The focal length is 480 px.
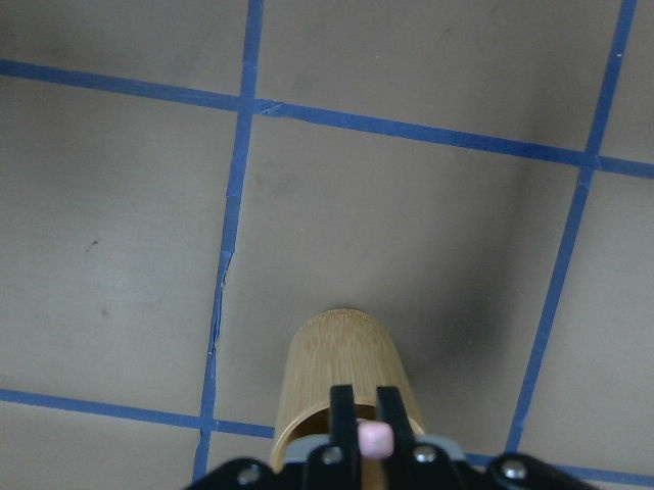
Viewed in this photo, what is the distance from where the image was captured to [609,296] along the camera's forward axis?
341 mm

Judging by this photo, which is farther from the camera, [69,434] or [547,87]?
[69,434]

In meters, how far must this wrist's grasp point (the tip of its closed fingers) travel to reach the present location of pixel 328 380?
0.081

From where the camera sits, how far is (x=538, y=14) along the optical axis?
30.1 centimetres

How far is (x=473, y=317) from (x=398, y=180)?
0.115 m

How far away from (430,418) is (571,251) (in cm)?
15.9

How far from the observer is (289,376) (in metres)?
0.279

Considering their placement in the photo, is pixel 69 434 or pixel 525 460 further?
pixel 69 434

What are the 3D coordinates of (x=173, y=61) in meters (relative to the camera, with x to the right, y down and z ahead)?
(-0.101, -0.119, 0.307)

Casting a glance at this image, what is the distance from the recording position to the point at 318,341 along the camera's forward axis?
0.294 metres

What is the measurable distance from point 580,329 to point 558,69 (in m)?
0.183

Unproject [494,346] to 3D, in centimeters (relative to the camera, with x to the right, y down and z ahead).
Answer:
(12.1, 7.4, 34.8)

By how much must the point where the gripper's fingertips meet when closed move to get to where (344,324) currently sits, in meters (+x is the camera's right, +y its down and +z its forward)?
(-0.001, -0.006, 0.152)

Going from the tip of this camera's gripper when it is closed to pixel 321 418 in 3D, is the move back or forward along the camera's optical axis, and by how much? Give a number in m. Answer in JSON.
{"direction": "forward", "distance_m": 0.138}

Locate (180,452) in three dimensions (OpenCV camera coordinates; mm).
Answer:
(-115, 160, 366)

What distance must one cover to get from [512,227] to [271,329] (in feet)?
0.607

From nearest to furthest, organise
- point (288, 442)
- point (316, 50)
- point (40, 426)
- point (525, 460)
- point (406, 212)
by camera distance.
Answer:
point (525, 460)
point (288, 442)
point (316, 50)
point (406, 212)
point (40, 426)

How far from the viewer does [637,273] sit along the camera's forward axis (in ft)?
1.106

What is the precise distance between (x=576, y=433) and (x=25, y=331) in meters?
0.420

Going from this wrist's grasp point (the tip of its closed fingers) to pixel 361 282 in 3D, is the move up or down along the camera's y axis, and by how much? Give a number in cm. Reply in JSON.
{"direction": "up", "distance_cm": 3.1}

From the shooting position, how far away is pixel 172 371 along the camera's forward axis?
13.83 inches

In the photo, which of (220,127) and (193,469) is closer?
(220,127)

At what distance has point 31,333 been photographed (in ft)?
1.132

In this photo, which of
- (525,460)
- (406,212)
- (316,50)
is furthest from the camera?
(406,212)

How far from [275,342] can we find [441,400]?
0.132 metres

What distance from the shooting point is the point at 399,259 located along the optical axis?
0.335 meters

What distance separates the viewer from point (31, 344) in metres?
0.347
